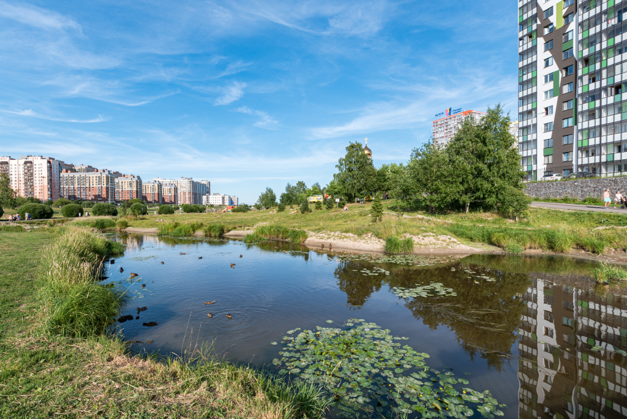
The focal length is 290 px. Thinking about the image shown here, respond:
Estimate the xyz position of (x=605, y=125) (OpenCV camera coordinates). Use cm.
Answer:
(4764, -1365, 4756)

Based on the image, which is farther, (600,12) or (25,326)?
(600,12)

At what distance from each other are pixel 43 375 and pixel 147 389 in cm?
198

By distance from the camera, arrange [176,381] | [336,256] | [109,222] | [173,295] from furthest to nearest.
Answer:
[109,222] → [336,256] → [173,295] → [176,381]

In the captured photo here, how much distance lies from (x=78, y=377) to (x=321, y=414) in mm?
4570

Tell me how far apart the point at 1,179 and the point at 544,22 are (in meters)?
115

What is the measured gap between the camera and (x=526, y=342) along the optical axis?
8484 mm

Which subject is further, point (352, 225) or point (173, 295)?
point (352, 225)

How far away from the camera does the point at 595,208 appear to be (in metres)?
29.1

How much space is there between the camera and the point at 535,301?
11.9m

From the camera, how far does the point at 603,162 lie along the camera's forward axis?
47750mm

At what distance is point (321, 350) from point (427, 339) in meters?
3.32

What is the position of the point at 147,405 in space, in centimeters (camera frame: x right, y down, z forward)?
(-274, 322, 479)

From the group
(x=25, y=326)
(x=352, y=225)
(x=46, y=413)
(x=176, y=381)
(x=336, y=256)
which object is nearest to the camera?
(x=46, y=413)

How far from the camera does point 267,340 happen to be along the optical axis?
874 centimetres

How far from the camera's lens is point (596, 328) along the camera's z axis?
9.29 metres

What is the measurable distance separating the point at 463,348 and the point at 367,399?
3.85m

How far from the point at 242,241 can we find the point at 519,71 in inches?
2664

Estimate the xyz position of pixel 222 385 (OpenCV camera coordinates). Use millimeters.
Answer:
(-1689, 3258, 5410)

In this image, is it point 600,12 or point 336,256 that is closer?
point 336,256

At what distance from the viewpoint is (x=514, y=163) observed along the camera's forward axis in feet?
103

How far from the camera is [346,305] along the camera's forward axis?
39.3 ft

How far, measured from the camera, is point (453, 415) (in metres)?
5.52
